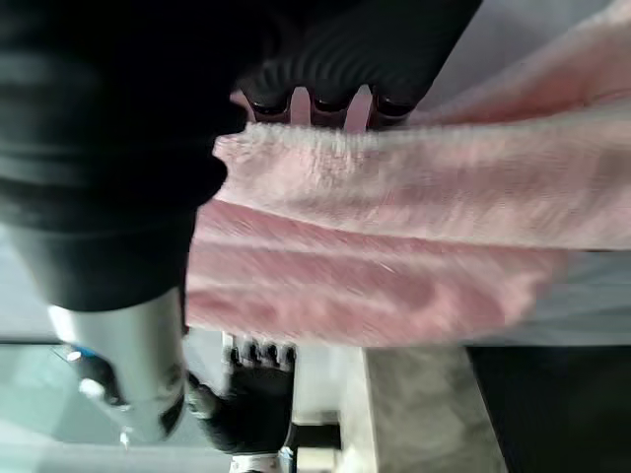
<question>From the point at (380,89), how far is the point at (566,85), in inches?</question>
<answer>roughly 4.2 in</answer>
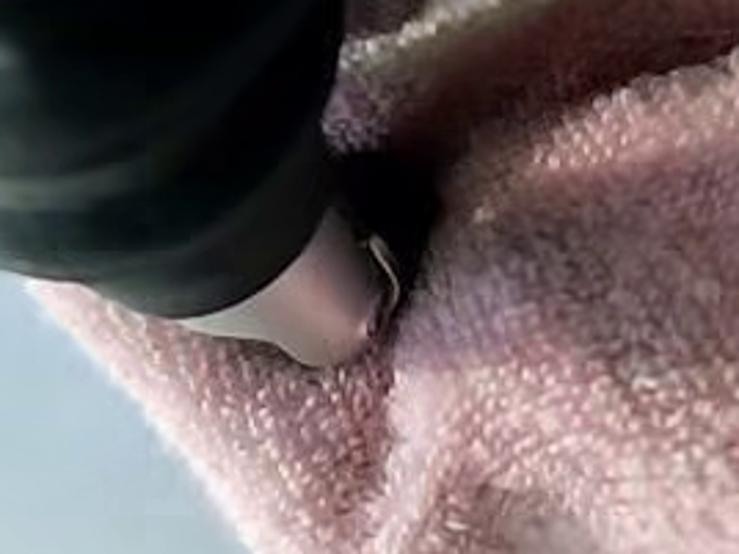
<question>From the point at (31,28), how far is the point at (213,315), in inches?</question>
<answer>roughly 1.1 in</answer>
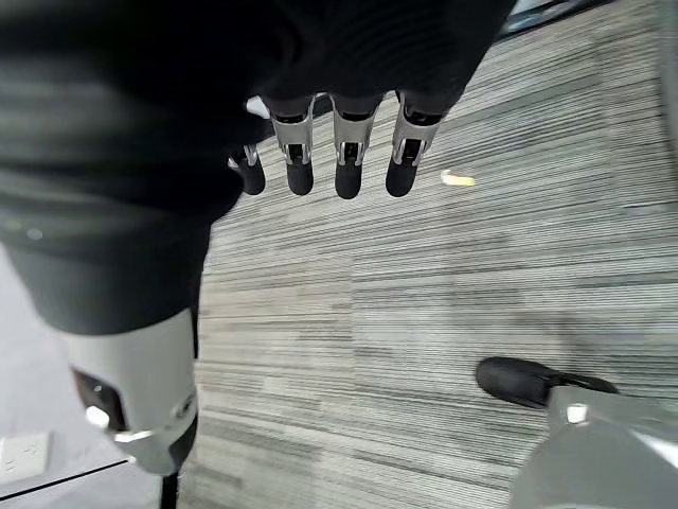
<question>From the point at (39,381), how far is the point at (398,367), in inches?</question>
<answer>roughly 29.9 in</answer>
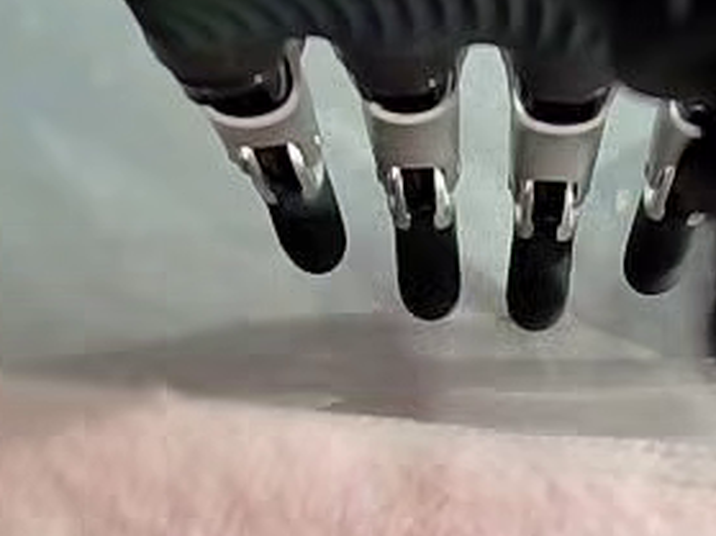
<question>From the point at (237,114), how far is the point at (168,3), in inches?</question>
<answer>roughly 1.3 in</answer>
